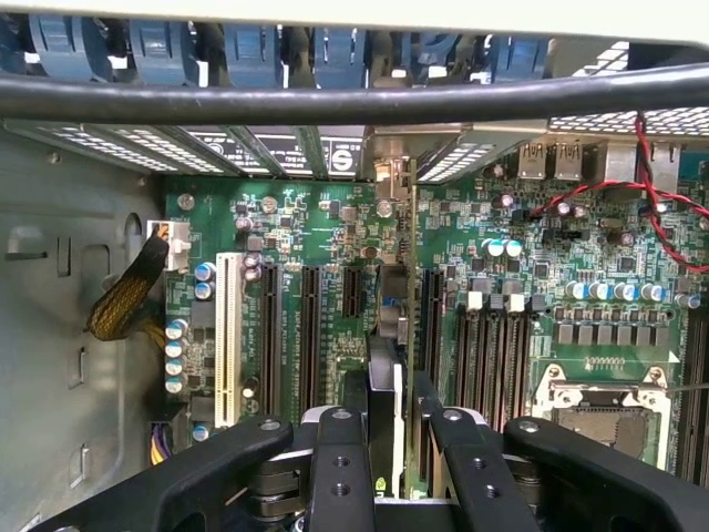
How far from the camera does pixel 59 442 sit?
0.155 meters

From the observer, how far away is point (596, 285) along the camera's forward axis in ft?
0.727

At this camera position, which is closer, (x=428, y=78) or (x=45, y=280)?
(x=428, y=78)

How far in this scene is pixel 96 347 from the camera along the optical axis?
0.582ft

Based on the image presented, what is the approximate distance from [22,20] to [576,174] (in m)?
0.212

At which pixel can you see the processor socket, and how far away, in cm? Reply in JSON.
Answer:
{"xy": [603, 405], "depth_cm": 23.1}

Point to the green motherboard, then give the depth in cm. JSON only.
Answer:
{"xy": [298, 222], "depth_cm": 22.3}

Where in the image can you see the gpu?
(389, 333)

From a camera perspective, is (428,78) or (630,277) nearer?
(428,78)

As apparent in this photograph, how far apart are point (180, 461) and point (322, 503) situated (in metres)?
0.035

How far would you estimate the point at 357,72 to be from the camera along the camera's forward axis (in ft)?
0.327

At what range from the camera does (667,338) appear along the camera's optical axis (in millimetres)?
225

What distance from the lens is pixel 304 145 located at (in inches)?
5.73

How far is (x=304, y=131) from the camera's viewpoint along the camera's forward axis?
124 millimetres

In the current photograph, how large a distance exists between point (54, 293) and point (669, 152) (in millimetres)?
258

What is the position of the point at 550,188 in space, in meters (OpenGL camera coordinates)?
(0.101, 0.042, -0.222)

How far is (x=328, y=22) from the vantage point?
2.71 inches

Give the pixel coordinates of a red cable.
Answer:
(654, 188)

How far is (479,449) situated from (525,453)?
1.6 cm

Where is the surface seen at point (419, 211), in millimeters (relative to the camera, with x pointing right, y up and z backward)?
(34, 31, -224)

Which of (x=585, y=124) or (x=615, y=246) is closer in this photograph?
(x=585, y=124)
